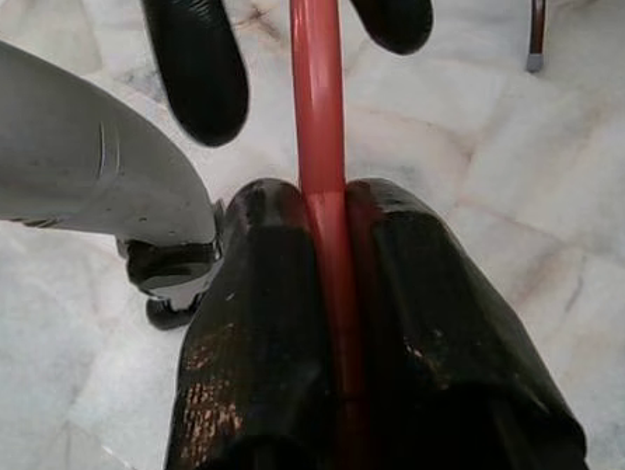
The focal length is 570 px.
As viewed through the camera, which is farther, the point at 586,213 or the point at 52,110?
the point at 586,213

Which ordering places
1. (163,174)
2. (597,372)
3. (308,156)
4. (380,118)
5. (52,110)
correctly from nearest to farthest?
(308,156) → (52,110) → (163,174) → (597,372) → (380,118)

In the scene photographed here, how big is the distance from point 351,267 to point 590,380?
0.84 meters

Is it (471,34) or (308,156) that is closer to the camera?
(308,156)

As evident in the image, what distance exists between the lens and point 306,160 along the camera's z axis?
0.10 metres

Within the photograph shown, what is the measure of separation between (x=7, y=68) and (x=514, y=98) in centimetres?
89.9

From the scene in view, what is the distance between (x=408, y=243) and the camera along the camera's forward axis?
2.68 inches

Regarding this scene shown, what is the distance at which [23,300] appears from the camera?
88.5 centimetres

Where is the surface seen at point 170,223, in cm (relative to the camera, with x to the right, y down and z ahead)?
(-9.7, -0.8, 38.4)

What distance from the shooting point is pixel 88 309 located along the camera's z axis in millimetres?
867

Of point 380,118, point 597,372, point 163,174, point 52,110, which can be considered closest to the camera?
point 52,110

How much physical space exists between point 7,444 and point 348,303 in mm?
903

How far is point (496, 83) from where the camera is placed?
1.00 m

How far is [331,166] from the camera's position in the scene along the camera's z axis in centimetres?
9.3

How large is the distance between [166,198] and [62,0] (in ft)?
3.17

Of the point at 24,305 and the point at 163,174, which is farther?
the point at 24,305

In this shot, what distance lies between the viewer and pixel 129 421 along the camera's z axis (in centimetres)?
79.5

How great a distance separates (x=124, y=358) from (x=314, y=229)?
2.686 feet

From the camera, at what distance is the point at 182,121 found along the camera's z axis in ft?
0.41

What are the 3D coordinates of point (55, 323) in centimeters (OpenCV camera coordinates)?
(-40.1, 13.8, 86.4)

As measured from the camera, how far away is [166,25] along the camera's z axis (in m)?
0.11

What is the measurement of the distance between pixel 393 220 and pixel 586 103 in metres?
1.03

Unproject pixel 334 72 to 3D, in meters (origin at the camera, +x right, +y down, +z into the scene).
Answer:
(0.004, -0.029, 0.101)
